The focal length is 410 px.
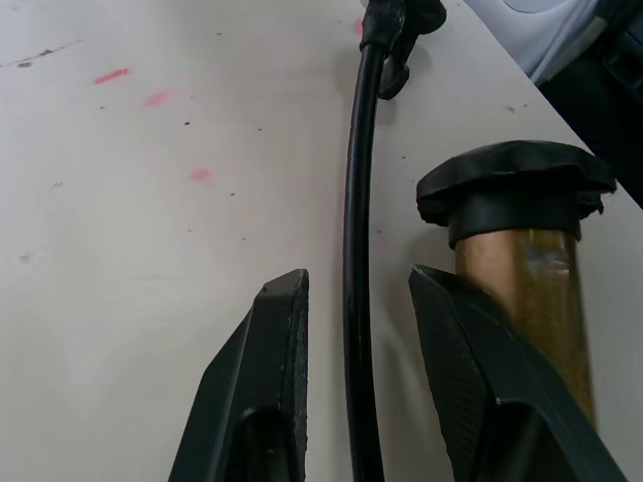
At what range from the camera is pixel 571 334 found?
0.269 ft

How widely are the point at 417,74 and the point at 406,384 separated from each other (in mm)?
112

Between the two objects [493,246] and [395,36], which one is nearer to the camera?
[493,246]

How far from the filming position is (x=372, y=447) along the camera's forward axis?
0.278 ft

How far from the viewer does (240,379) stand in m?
0.062

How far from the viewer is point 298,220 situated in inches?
4.98

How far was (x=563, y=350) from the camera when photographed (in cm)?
8.0

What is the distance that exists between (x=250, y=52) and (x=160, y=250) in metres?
0.084

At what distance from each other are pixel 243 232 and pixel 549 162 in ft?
0.278

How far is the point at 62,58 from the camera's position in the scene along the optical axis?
0.493 ft

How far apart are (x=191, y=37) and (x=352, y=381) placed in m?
0.140

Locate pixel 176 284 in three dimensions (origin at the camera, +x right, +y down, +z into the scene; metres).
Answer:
(-0.043, 0.013, 0.119)

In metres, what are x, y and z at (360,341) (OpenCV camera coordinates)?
(0.009, 0.023, 0.095)

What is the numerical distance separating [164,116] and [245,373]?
110 millimetres

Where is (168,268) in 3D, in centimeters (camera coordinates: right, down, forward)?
(-4.6, 0.8, 12.1)

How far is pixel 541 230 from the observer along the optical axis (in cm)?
8.9

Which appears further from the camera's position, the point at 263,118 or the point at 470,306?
the point at 263,118

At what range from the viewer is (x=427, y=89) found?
0.149 metres

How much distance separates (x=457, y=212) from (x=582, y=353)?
4.1cm

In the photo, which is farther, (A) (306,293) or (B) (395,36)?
(B) (395,36)

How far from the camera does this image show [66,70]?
148 millimetres
